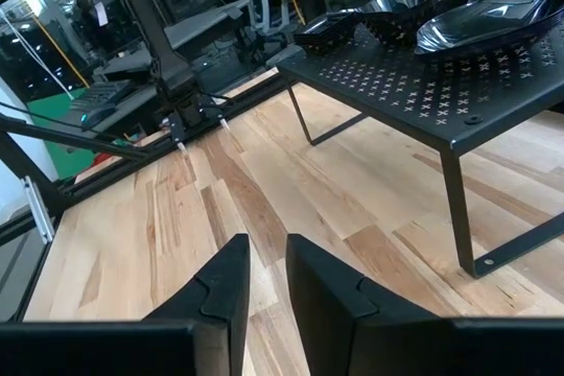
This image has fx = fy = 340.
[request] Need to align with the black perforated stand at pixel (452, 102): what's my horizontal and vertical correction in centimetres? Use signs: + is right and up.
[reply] (+13.6, +2.9)
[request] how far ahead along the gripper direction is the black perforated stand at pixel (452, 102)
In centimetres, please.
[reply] 14.1
